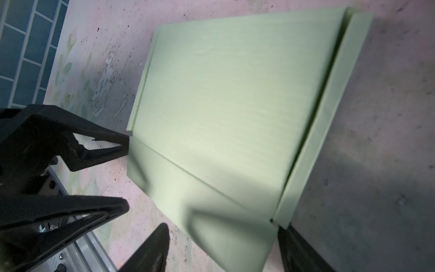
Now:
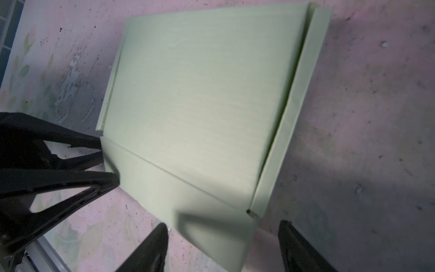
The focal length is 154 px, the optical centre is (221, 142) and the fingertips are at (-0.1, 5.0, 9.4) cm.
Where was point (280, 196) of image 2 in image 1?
[308, 200]
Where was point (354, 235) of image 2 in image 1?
[392, 249]
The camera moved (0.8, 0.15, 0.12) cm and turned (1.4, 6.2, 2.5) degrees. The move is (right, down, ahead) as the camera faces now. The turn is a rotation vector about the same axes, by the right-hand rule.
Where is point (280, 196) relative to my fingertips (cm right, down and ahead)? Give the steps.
In image 1: (308, 200)
Lens distortion: small
Corrected for the turn = (308, 200) rotated by (-1.4, -6.2, -2.5) degrees = (290, 198)
Parallax in x = 290 − 280 = 10 px
Pixels from centre = 290 − 221 = 69 px
Depth = (focal length × move right − pixels from centre × move ahead) / parallax = (154 × 0.8 − 69 × 0.12) / 10 = (123.2 − 8.28) / 10 = 114.92 / 10 = 11.5 cm
Right of the camera ≈ 4.5 cm
Down from the camera ≈ 3.8 cm
From the fingertips = (right, down, depth) − fingertips = (4.5, 3.8, 11.5) − (-0.1, 5.0, 9.4) = (4.6, -1.2, 2.1) cm
Would the fingertips close on that exact spot? no
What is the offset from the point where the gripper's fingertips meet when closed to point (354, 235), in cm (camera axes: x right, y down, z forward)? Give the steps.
In image 1: (392, 249)
Lens distortion: small
Corrected for the turn = (392, 249) rotated by (-1.4, -6.2, -2.5) degrees = (365, 236)
Parallax in x = 365 − 354 = 11 px
Pixels from centre = 365 − 221 = 144 px
Depth = (focal length × move right − pixels from centre × move ahead) / parallax = (154 × 0.8 − 144 × 0.12) / 11 = (123.2 − 17.28) / 11 = 105.92 / 11 = 9.6 cm
Right of the camera ≈ 8.4 cm
Down from the camera ≈ 5.5 cm
From the fingertips = (right, down, depth) − fingertips = (8.4, 5.5, 9.6) − (-0.1, 5.0, 9.4) = (8.5, 0.5, 0.2) cm
Would the fingertips close on that exact spot? no
